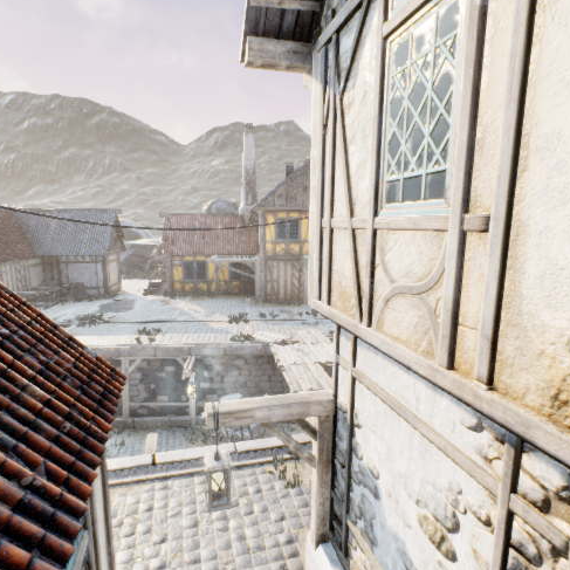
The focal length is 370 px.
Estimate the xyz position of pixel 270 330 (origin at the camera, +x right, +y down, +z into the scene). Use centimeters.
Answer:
(-72, 222, 1796)

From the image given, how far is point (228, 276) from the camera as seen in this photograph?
2672cm

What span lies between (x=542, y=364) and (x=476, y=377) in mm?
384

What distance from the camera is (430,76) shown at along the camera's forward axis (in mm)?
2505

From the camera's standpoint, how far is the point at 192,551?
569 centimetres

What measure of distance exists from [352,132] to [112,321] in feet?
60.6

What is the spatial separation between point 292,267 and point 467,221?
2183cm

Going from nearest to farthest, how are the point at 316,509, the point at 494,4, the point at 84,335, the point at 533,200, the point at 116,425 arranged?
1. the point at 533,200
2. the point at 494,4
3. the point at 316,509
4. the point at 116,425
5. the point at 84,335

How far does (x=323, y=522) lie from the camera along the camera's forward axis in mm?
4720

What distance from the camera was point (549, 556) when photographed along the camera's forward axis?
202 centimetres

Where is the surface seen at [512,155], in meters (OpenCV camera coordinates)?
(1.10, -0.63, 1.90)

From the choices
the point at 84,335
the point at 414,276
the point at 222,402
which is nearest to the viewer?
the point at 414,276

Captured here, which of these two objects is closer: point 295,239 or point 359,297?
point 359,297

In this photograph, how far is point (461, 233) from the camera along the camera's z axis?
2246mm

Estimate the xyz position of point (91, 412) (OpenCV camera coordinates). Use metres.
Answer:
(-1.93, 1.27, 3.61)

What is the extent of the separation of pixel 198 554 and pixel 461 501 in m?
4.79

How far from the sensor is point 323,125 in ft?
13.5

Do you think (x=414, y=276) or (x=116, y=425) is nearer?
(x=414, y=276)

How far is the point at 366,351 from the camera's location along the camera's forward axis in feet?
12.6

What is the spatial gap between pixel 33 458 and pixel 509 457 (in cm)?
315

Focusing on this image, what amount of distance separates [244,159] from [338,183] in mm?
25173

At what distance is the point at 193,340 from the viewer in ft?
53.5

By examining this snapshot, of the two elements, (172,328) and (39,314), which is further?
(172,328)
